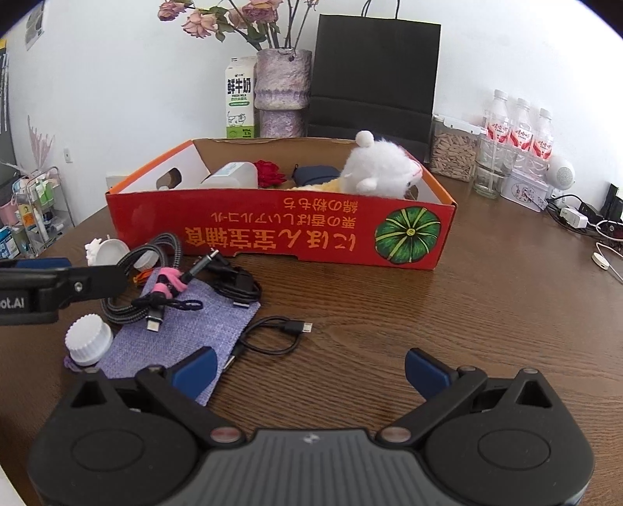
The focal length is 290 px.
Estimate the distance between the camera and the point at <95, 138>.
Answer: Estimated at 890 millimetres.
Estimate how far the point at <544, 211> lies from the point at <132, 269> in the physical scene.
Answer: About 730 millimetres, straight-line.
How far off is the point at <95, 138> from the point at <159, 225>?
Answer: I get 1191 millimetres.
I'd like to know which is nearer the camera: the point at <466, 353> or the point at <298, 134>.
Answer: The point at <466, 353>, by the look of it.
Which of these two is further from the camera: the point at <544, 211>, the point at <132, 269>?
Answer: That would be the point at <544, 211>.
